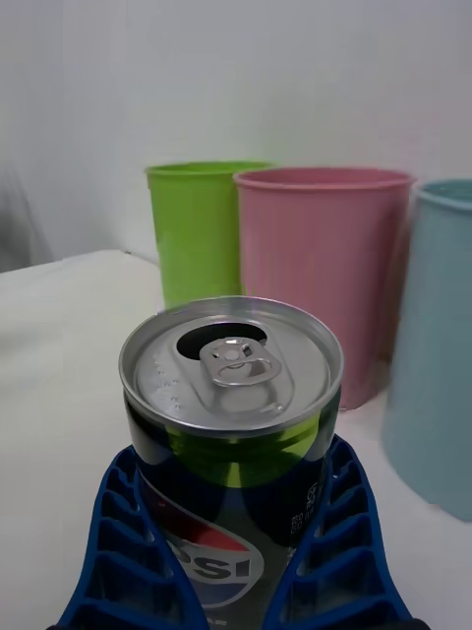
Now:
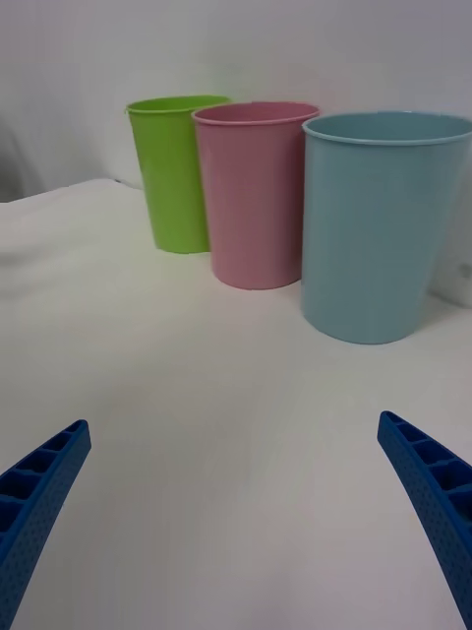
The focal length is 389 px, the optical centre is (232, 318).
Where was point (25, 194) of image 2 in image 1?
[31, 261]
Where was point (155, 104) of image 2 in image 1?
[180, 167]
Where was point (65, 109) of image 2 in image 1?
[78, 176]
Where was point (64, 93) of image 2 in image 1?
[78, 159]
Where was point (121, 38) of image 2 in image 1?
[143, 101]
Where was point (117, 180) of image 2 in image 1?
[128, 252]
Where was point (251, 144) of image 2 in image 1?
[322, 215]
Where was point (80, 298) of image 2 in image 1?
[62, 414]
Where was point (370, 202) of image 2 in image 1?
out of view
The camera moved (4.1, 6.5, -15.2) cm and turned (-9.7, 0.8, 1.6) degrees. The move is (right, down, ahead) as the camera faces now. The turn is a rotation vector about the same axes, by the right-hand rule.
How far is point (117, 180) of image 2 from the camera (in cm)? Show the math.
Match in image 1: (128, 252)
Lens distortion: small
With the camera's turn undone = (128, 252) rotated by (9.7, -0.8, -1.6) degrees = (115, 184)
Shift in y = 184 - 180 = 4 px, too small to triangulate
Estimated depth ≈ 104.2 cm
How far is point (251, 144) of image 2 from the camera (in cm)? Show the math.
Match in image 1: (322, 215)
Lens distortion: small
With the camera's turn undone = (322, 215) rotated by (9.7, -0.8, -1.6) degrees = (318, 138)
Shift in x = 318 - 251 = 67 px
Pixels from centre = 318 - 232 = 86 px
Depth = (focal length × move right - pixels from centre × move ahead) / shift = (389 × 4.1 - 86 × (-15.2)) / 67 = (1594.9 - (-1307.2)) / 67 = 2902.1 / 67 = 43.3 cm
